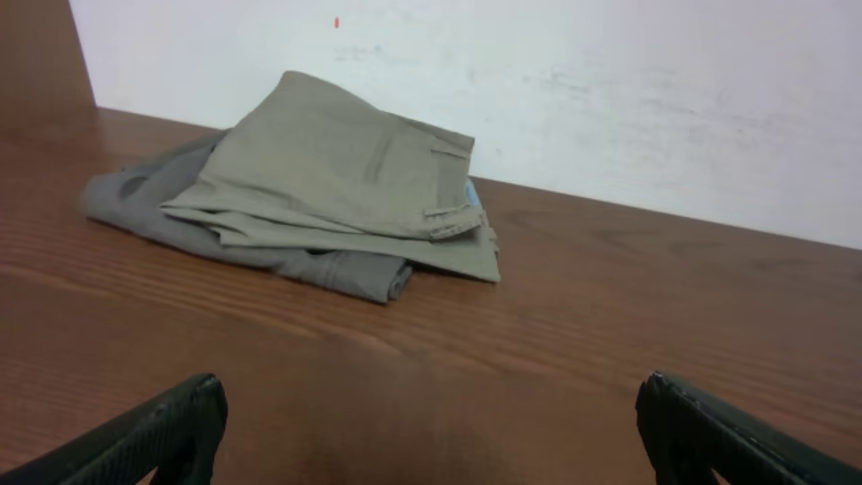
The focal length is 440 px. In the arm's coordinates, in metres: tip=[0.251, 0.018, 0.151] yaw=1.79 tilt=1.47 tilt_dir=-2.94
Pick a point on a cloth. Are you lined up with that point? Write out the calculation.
Cloth: at (124, 194)
Going straight down, the gripper lands: below the image
Error right in the image: about -0.257 m
Error up in the image: about 0.288 m
Image right, in the arm's axes = (cos(yaw), sin(yaw)) = (cos(1.79), sin(1.79)) = (-0.217, 0.976)
Image up, in the arm's axes = (-sin(yaw), cos(yaw)) = (-0.976, -0.217)
Move = error right * image right + error up * image up = -0.257 * (-0.217, 0.976) + 0.288 * (-0.976, -0.217) = (-0.225, -0.313) m
Goal = tip + move = (0.251, 0.018) + (-0.225, -0.313) = (0.026, -0.295) m
Length of the move = sqrt((-0.225)^2 + (-0.313)^2) = 0.385 m
Lined up (within 0.02 m)? 0.385 >= 0.02, so no
